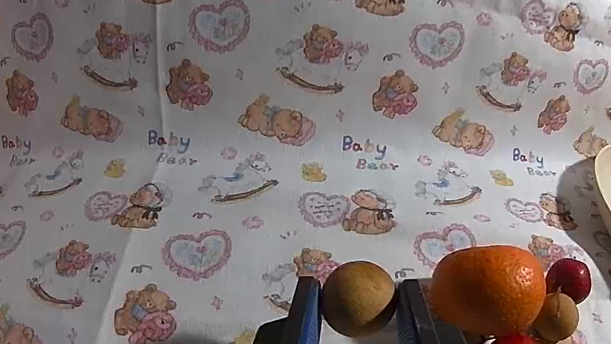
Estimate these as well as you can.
**Question:** If x-coordinates increased from the right edge toward the left edge, would the loose orange at <487, 289> have a lower x-coordinate than the brown round fruit at <360, 297>?
(A) no
(B) yes
**Answer:** (B) yes

**Question:** If a tracker's offset is estimated x minus true x (rightward positive), and it put the estimate on the loose orange at <487, 289> when the truth was the brown round fruit at <360, 297>, is the offset positive or negative?
(A) positive
(B) negative
**Answer:** (A) positive

